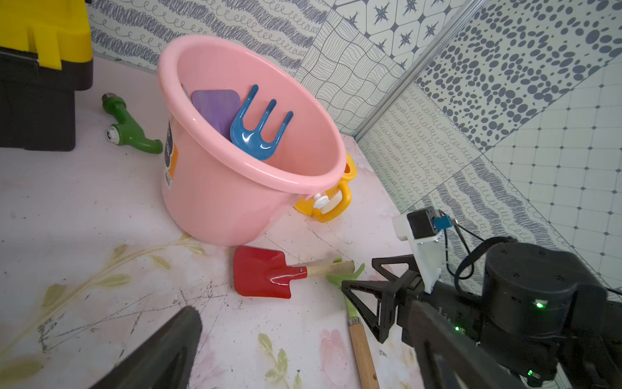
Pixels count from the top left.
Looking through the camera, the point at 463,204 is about 26.1 inches away.
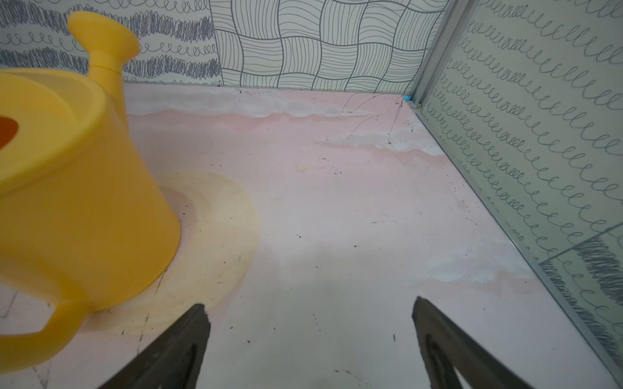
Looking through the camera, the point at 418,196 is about 10.5 inches away.
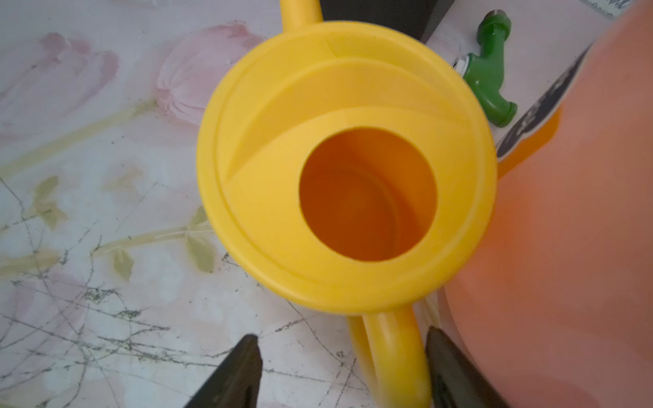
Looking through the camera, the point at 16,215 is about 7.8 inches away.
